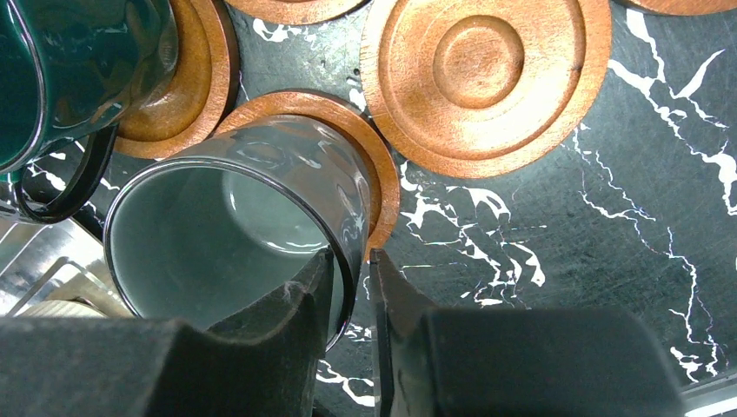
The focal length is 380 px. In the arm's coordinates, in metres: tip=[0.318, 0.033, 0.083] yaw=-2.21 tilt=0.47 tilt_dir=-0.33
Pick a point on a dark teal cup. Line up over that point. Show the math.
Dark teal cup: at (88, 49)
Where the gripper would land: (349, 256)
Gap right in the image ≈ -0.083 m
Gap up in the image ≈ 0.075 m
Image right, in the arm's axes = (cos(yaw), sin(yaw)) = (cos(-2.21), sin(-2.21)) = (-0.597, -0.803)
Image up, in the arm's axes = (-sin(yaw), cos(yaw)) = (0.803, -0.597)
Move = gap right * image right + gap up * image up = -0.083 * (-0.597, -0.803) + 0.075 * (0.803, -0.597) = (0.110, 0.022) m
New position = tip + move = (0.318, 0.033) + (0.110, 0.022) = (0.428, 0.055) m
Length of the move = sqrt(0.110^2 + 0.022^2) = 0.112 m
Lined up before the move (within 0.02 m)? 0.112 >= 0.02, so no
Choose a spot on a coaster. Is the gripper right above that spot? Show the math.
Coaster: at (484, 69)
Where the gripper would land: (349, 256)
Gap right in the image ≈ 0.053 m
Gap up in the image ≈ 0.066 m
Image right, in the arm's axes = (cos(yaw), sin(yaw)) = (cos(-2.21), sin(-2.21)) = (-0.597, -0.803)
Image up, in the arm's axes = (-sin(yaw), cos(yaw)) = (0.803, -0.597)
Move = gap right * image right + gap up * image up = 0.053 * (-0.597, -0.803) + 0.066 * (0.803, -0.597) = (0.021, -0.082) m
New position = tip + move = (0.318, 0.033) + (0.021, -0.082) = (0.339, -0.049) m
Length of the move = sqrt(0.021^2 + (-0.082)^2) = 0.085 m
Lined up (within 0.02 m)? 0.085 >= 0.02, so no
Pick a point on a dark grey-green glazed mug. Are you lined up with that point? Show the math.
Dark grey-green glazed mug: at (226, 215)
Where the gripper would land: (349, 256)
Gap right in the image ≈ -0.075 m
Gap up in the image ≈ -0.007 m, after correcting for the viewing angle (in raw pixels, the point is above the landing spot)
Image right, in the arm's axes = (cos(yaw), sin(yaw)) = (cos(-2.21), sin(-2.21)) = (-0.597, -0.803)
Image up, in the arm's axes = (-sin(yaw), cos(yaw)) = (0.803, -0.597)
Move = gap right * image right + gap up * image up = -0.075 * (-0.597, -0.803) + (-0.007) * (0.803, -0.597) = (0.039, 0.064) m
New position = tip + move = (0.318, 0.033) + (0.039, 0.064) = (0.357, 0.097) m
Length of the move = sqrt(0.039^2 + 0.064^2) = 0.075 m
Lined up (within 0.02 m)? 0.075 >= 0.02, so no
